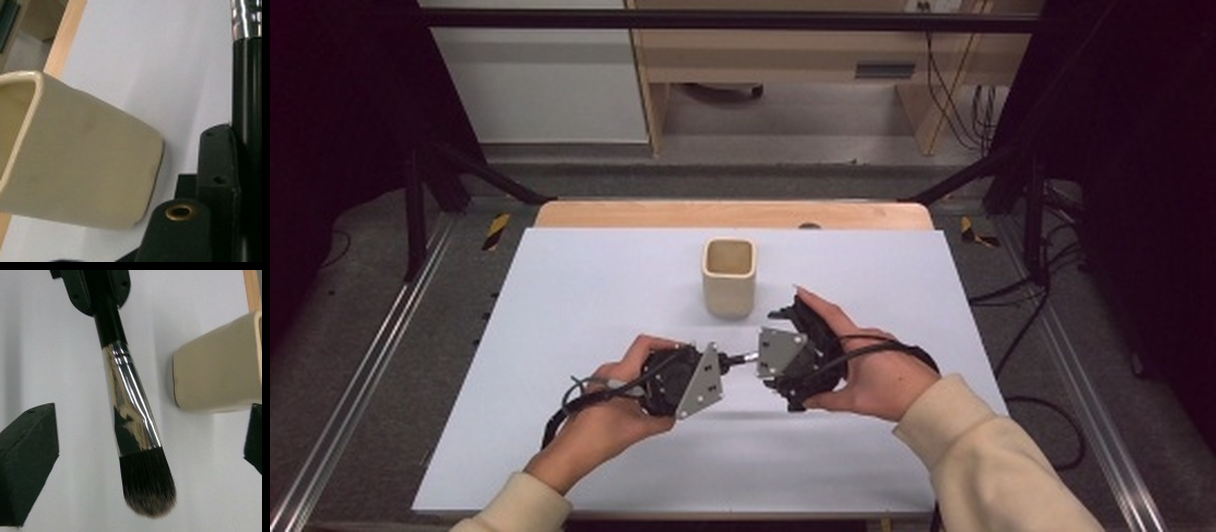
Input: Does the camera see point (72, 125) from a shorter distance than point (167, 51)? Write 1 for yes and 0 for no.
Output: 1
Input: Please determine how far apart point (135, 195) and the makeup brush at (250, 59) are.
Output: 17.9 cm
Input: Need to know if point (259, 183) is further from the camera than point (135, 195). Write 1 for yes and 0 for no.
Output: 0
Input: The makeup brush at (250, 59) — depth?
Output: 9.5 cm
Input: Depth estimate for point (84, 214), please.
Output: 23.9 cm
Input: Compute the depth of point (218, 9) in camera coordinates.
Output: 29.1 cm
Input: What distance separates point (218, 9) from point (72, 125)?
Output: 15.6 cm
